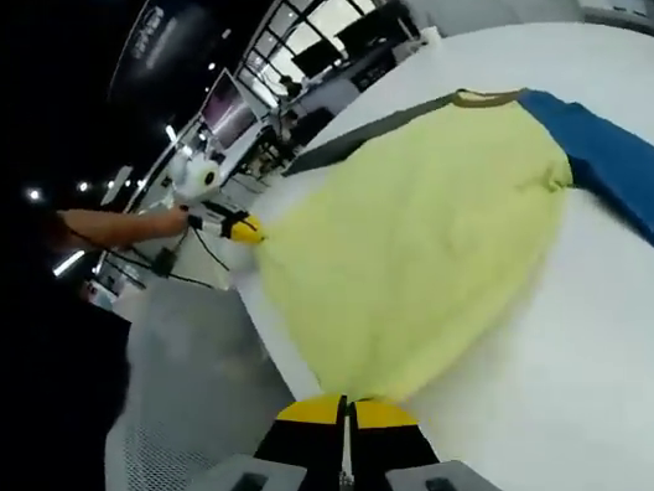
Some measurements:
From where the picture was taken, the spot at pixel (x=326, y=308) is about 243 millimeters away.
As the crow flies, the spot at pixel (x=530, y=201) to the spot at pixel (x=531, y=256) is 53 millimeters.
For the spot at pixel (x=543, y=340) versus the spot at pixel (x=313, y=134), closer to the camera is the spot at pixel (x=543, y=340).
The spot at pixel (x=326, y=308) and the spot at pixel (x=543, y=340) sit about 187 millimeters from each other.
The distance from the camera to the spot at pixel (x=531, y=256) is 141 millimeters.
